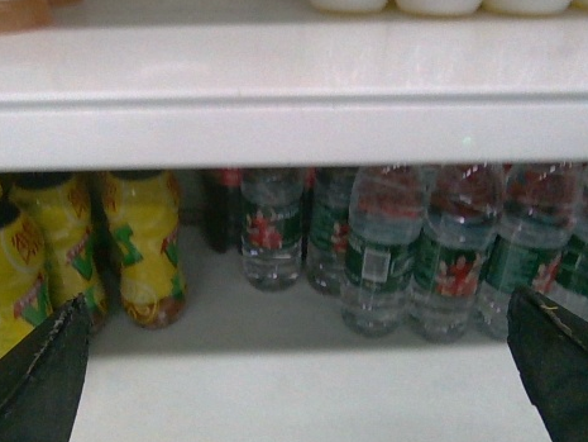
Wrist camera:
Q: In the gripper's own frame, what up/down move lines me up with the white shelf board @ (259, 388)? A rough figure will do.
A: Down: 29 centimetres.
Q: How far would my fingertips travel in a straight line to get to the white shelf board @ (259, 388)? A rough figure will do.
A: 37 centimetres.
